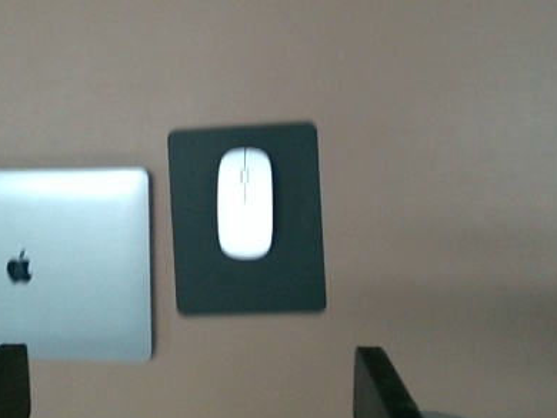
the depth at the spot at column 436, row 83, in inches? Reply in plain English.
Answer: The camera sees the spot at column 436, row 83 at a depth of 23.4 inches.
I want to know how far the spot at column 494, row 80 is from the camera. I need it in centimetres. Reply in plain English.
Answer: The spot at column 494, row 80 lies at roughly 59.5 centimetres from the camera.
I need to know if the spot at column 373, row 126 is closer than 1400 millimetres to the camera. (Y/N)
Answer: Y
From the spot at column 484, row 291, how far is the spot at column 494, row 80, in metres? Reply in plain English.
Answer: The real-world distance between the spot at column 484, row 291 and the spot at column 494, row 80 is approximately 0.223 metres.
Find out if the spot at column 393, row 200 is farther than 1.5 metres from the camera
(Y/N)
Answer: N
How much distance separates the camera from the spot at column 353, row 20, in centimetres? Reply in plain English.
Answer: The spot at column 353, row 20 appears at a camera distance of 59.0 centimetres.
